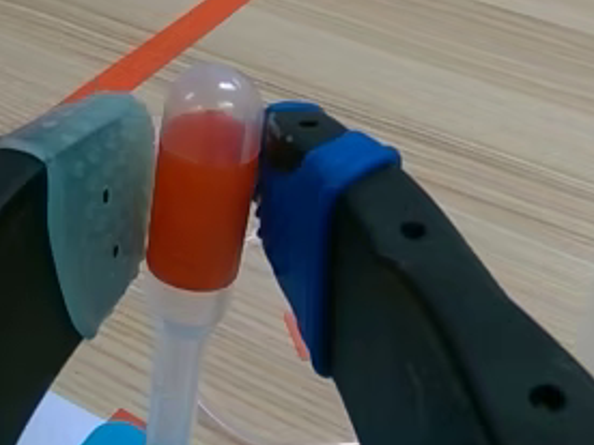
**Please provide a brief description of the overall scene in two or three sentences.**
Two dark gripper fingers, one with a pale teal pad and the other with a blue pad, hold a translucent dropper whose bulb has an orange-red section. Beneath them is a light surface with a wood-grain pattern, marked by an orange-red strip. Part of a blue rounded object is visible near the bottom left.

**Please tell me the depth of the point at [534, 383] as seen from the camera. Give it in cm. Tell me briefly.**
It's roughly 6.6 centimeters from the lens.

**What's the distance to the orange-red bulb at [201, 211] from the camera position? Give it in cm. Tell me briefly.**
Close to 10.4 centimeters.

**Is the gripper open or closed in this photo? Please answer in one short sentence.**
The gripper is closed around an object.

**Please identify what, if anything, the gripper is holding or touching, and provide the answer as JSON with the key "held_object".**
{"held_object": "translucent plastic dropper with an orange-red section in its bulb"}

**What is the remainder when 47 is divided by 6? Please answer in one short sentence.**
The remainder is 5.

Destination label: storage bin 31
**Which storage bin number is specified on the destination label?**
Storage bin 31

